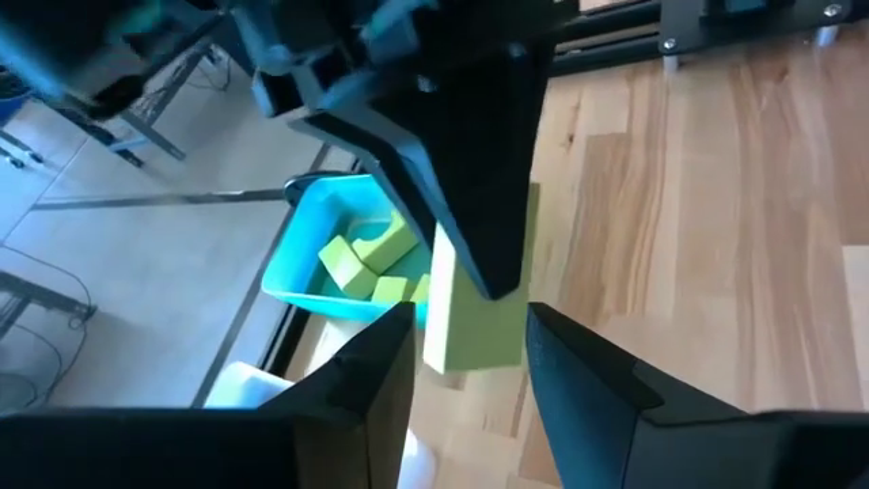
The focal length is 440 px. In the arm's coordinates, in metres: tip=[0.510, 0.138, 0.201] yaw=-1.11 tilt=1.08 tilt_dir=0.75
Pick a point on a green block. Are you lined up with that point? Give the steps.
Green block: pixel (394, 285)
Where the gripper would land, going straight down: (619, 472)
Gap right in the picture ≈ -0.140 m
Gap up in the picture ≈ 0.149 m
Picture right, in the arm's axes = (cos(yaw), sin(yaw)) = (cos(-1.11), sin(-1.11)) = (0.445, -0.896)
Picture up, in the arm's axes = (-sin(yaw), cos(yaw)) = (0.896, 0.445)
Move = gap right × picture right + gap up × picture up = -0.140 × (0.445, -0.896) + 0.149 × (0.896, 0.445) = (0.071, 0.192) m
New position = tip + move = (0.510, 0.138) + (0.071, 0.192) = (0.581, 0.330) m
Length of the move = √(0.071² + 0.192²) = 0.205 m
Lined up (within 0.02 m)? 0.205 ≥ 0.02, so no
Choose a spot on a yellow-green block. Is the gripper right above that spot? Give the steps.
Yellow-green block: pixel (355, 279)
Where the gripper would land, going straight down: (619, 472)
Gap right in the picture ≈ -0.184 m
Gap up in the picture ≈ 0.169 m
Picture right, in the arm's axes = (cos(yaw), sin(yaw)) = (cos(-1.11), sin(-1.11)) = (0.445, -0.896)
Picture up, in the arm's axes = (-sin(yaw), cos(yaw)) = (0.896, 0.445)
Move = gap right × picture right + gap up × picture up = -0.184 × (0.445, -0.896) + 0.169 × (0.896, 0.445) = (0.070, 0.240) m
New position = tip + move = (0.510, 0.138) + (0.070, 0.240) = (0.580, 0.378) m
Length of the move = √(0.070² + 0.240²) = 0.250 m
Lined up (within 0.02 m)? 0.250 ≥ 0.02, so no
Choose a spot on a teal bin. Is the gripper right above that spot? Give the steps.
Teal bin: pixel (345, 205)
Where the gripper would land, going straight down: (619, 472)
Gap right in the picture ≈ -0.202 m
Gap up in the picture ≈ 0.260 m
Picture right, in the arm's axes = (cos(yaw), sin(yaw)) = (cos(-1.11), sin(-1.11)) = (0.445, -0.896)
Picture up, in the arm's axes = (-sin(yaw), cos(yaw)) = (0.896, 0.445)
Move = gap right × picture right + gap up × picture up = -0.202 × (0.445, -0.896) + 0.260 × (0.896, 0.445) = (0.143, 0.297) m
New position = tip + move = (0.510, 0.138) + (0.143, 0.297) = (0.653, 0.435) m
Length of the move = √(0.143² + 0.297²) = 0.330 m
Lined up (within 0.02 m)? 0.330 ≥ 0.02, so no
